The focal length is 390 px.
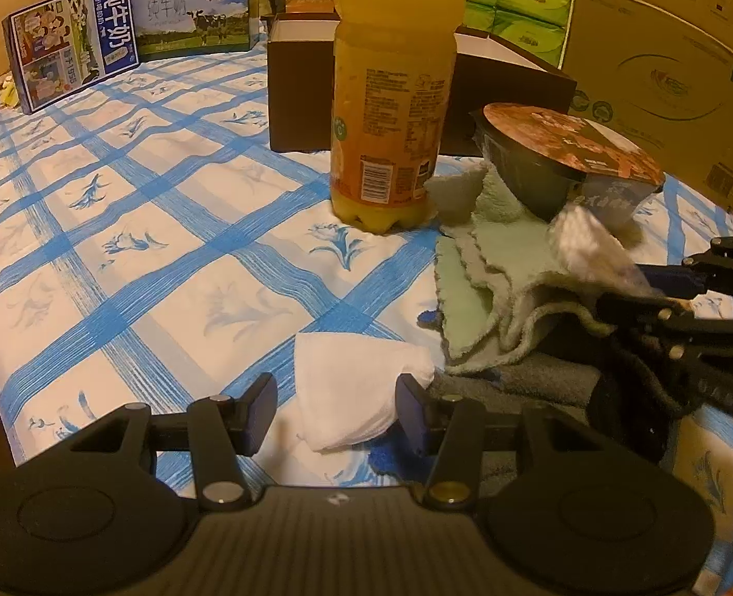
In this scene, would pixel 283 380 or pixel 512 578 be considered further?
pixel 283 380

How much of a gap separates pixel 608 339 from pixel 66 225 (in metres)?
0.428

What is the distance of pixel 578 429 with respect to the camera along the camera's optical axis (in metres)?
0.078

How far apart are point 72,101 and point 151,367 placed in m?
0.659

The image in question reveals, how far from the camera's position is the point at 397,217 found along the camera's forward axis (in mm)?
300

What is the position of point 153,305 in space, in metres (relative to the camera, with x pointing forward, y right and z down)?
(0.226, -0.139, 0.006)

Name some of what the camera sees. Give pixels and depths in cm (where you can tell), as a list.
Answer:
- folded white tissue (355, 394): 18.7 cm
- grey cloth (519, 379): 18.8 cm
- cardboard box (668, 72)
- dark open box (300, 93): 32.6 cm
- orange juice bottle (388, 114): 23.2 cm
- crumpled green towel (488, 276): 23.6 cm

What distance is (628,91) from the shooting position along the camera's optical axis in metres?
0.475

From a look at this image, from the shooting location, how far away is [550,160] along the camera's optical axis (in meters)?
0.248

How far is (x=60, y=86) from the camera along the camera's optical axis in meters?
0.493

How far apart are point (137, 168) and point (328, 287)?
0.259 meters

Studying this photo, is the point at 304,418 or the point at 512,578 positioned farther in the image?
the point at 304,418

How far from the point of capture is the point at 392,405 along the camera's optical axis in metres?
0.179

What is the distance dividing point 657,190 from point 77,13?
951 mm

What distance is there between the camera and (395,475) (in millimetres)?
175

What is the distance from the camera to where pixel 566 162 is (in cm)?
24.8

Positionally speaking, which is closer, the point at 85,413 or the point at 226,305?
the point at 85,413

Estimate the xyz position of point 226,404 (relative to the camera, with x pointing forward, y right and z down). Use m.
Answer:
(0.097, -0.037, 0.029)
